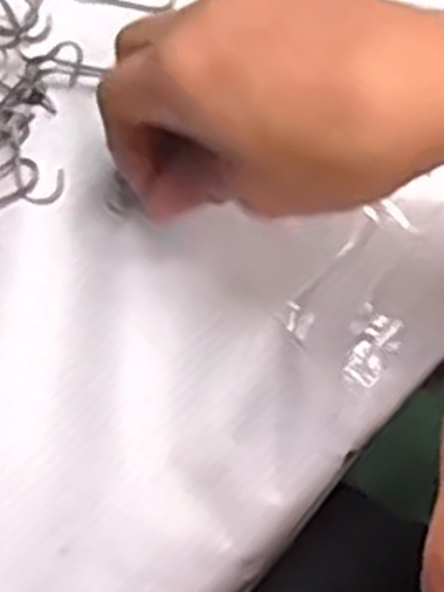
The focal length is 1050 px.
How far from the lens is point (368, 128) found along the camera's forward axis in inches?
10.18

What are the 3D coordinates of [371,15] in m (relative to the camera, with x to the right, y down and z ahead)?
(0.039, -0.073, 0.269)

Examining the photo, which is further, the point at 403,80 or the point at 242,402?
the point at 242,402

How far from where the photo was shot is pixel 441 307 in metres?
0.353

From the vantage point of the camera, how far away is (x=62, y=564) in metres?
0.334

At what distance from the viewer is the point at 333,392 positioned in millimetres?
347

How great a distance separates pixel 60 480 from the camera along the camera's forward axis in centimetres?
34.2

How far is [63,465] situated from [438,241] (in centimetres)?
14.5

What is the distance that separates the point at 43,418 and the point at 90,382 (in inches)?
0.74

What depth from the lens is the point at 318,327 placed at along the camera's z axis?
1.148 ft

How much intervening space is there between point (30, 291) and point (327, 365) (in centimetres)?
10.2

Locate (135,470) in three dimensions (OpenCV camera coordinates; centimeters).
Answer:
(-2.8, 5.6, 34.2)

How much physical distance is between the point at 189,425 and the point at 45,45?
0.143m

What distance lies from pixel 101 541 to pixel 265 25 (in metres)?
0.168

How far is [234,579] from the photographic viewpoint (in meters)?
0.338

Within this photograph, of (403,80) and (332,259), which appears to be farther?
(332,259)

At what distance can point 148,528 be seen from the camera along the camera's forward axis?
0.338 m

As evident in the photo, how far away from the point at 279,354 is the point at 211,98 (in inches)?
4.14

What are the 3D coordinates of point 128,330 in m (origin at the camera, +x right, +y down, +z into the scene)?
(-0.031, 0.011, 0.352)

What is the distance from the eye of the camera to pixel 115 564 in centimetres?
33.5
